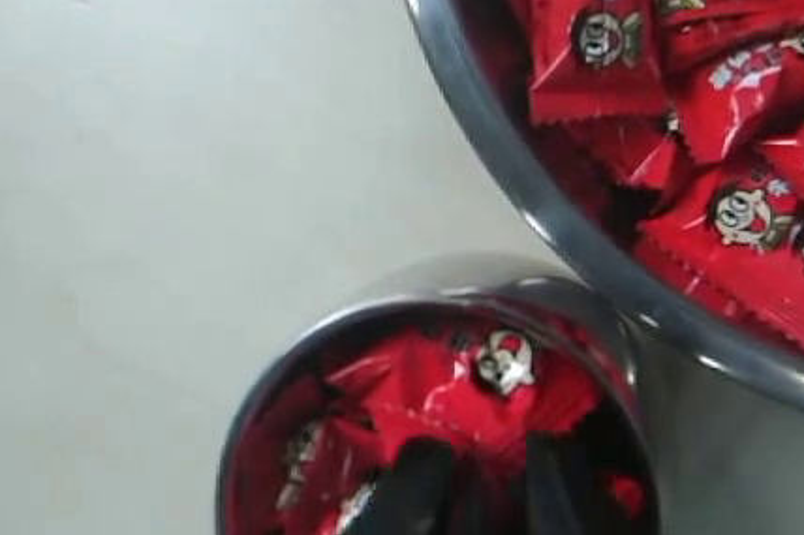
Operator: Wrist camera view: which way, up or down, to aim the gripper at the steel bowl seen at x=455, y=8?
Robot: up
